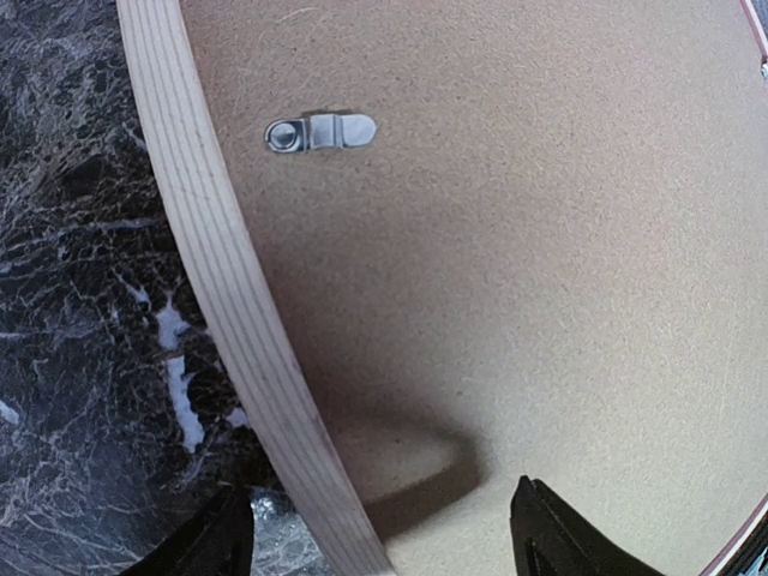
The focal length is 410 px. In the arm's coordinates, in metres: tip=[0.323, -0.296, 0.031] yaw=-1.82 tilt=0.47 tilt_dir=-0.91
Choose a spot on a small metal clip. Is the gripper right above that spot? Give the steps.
Small metal clip: pixel (316, 131)
Spot straight below the gripper: (378, 499)
Gap right in the image ≈ -0.013 m
Gap up in the image ≈ 0.089 m
Image right, in the arm's axes = (cos(yaw), sin(yaw)) = (cos(-1.82), sin(-1.82)) = (-0.247, -0.969)
Image up, in the arm's axes = (-sin(yaw), cos(yaw)) = (0.969, -0.247)
Move = gap right * image right + gap up * image up = -0.013 * (-0.247, -0.969) + 0.089 * (0.969, -0.247) = (0.089, -0.009) m
Goal = tip + move = (0.323, -0.296) + (0.089, -0.009) = (0.412, -0.305) m
Length of the move = sqrt(0.089^2 + (-0.009)^2) = 0.089 m
Lined up (within 0.02 m)? 0.089 >= 0.02, so no
